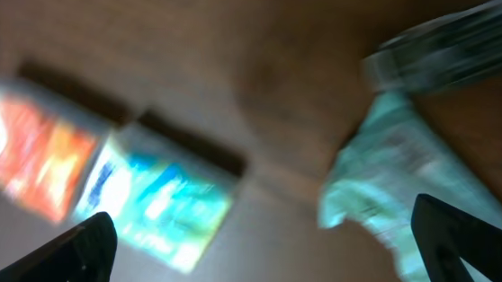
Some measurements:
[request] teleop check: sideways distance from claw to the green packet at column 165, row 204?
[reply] 0.045 m left
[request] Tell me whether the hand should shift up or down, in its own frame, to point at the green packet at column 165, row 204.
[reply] down
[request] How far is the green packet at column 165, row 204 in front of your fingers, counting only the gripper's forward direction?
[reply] 0.045 m
